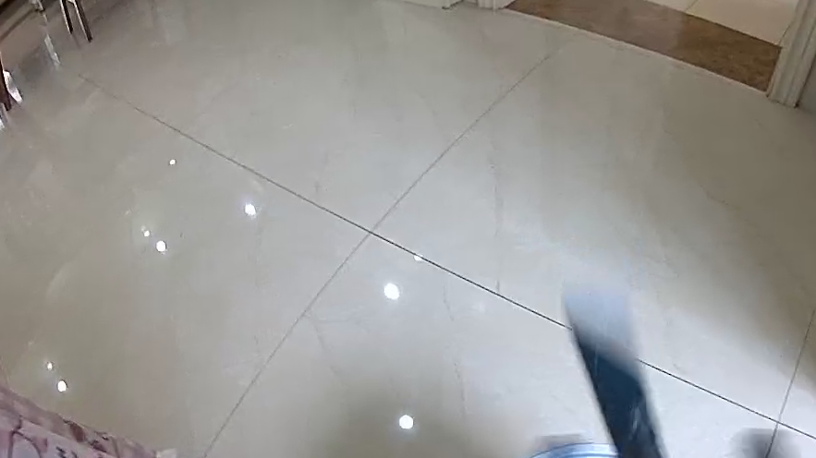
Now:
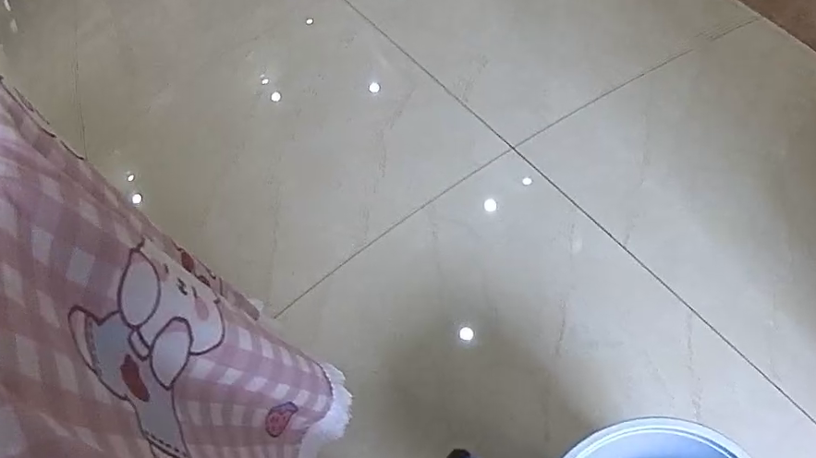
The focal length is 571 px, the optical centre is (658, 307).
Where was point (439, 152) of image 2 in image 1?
[307, 258]
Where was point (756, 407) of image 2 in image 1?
[671, 407]
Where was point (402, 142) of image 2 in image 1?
[271, 258]
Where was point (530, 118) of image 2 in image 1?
[383, 198]
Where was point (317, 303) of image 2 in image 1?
[236, 436]
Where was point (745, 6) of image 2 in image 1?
[563, 24]
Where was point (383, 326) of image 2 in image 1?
[300, 439]
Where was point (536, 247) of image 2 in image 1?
[418, 320]
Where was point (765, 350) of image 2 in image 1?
[664, 349]
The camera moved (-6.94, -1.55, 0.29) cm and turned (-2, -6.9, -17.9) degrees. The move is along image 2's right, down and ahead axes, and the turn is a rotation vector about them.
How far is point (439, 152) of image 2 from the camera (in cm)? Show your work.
Same point in image 1: (307, 258)
Lens distortion: too large to triangulate
Estimated depth ≈ 93.8 cm
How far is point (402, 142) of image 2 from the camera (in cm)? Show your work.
Same point in image 1: (271, 258)
Lens distortion: too large to triangulate
Estimated depth ≈ 93.2 cm
